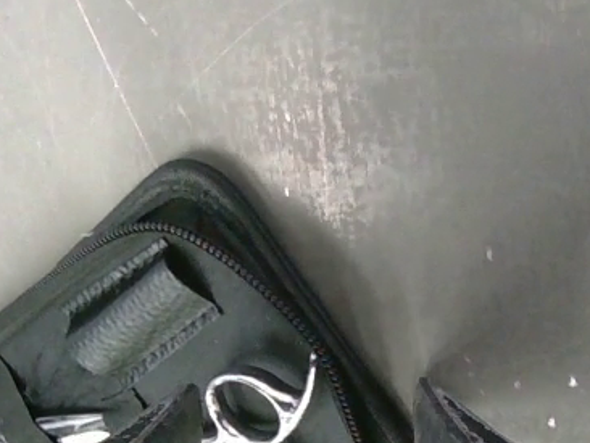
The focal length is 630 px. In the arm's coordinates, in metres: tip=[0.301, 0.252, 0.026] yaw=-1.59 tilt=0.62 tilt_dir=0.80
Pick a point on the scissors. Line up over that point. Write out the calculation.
Scissors: at (287, 401)
Going straight down, the gripper lands at: (320, 386)
Offset right in the picture ~ -0.009 m
Offset up in the picture ~ -0.006 m
Picture right, in the arm's axes = (cos(yaw), sin(yaw)) = (cos(-1.59), sin(-1.59)) = (-0.019, -1.000)
Picture up, in the arm's axes = (-sin(yaw), cos(yaw)) = (1.000, -0.019)
Move = offset right * picture right + offset up * picture up = -0.009 * (-0.019, -1.000) + (-0.006) * (1.000, -0.019) = (-0.006, 0.009) m
New position = tip + move = (0.301, 0.252) + (-0.006, 0.009) = (0.295, 0.261) m
Length of the move = sqrt((-0.006)**2 + 0.009**2) = 0.011 m
Lined up already (within 0.02 m)? 0.011 < 0.02, so yes
